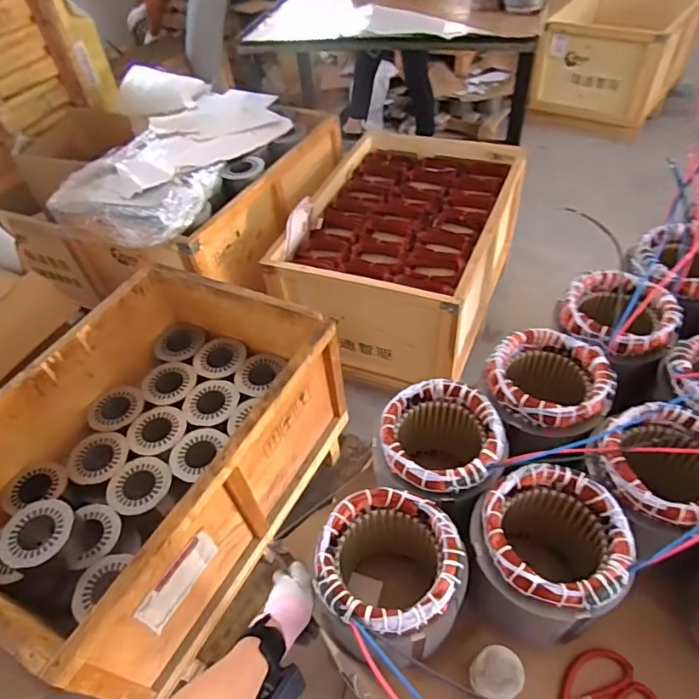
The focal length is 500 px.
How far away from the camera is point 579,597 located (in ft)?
1.434

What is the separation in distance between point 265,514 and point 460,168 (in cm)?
133.4

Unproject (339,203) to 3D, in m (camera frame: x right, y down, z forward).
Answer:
(-0.035, -0.485, 1.751)

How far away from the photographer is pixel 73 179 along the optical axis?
1.668 meters

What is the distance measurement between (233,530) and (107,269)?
3.461 feet

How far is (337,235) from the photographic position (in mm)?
1644

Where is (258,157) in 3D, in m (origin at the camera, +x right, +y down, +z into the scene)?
(-0.294, -0.607, 1.675)

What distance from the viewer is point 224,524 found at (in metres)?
1.048

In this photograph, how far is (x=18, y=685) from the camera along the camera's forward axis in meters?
1.135

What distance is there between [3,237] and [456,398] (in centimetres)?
139.9

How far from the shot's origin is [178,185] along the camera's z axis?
60.47 inches

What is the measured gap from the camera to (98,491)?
112.8 cm

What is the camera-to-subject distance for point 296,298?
1.569 m

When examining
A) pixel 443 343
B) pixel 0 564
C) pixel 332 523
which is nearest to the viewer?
pixel 332 523

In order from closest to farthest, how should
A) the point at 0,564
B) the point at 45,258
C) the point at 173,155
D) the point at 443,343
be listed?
the point at 0,564 → the point at 443,343 → the point at 173,155 → the point at 45,258

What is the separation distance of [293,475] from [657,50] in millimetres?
2316

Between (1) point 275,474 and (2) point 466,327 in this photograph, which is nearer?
(1) point 275,474

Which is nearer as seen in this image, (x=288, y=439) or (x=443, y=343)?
(x=288, y=439)

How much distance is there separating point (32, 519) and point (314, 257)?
1022 mm

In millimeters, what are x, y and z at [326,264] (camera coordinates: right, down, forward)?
(-70, -255, 1563)

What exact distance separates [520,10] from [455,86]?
860mm

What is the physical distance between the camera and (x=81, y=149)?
2040 mm

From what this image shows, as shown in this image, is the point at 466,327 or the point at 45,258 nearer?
the point at 466,327
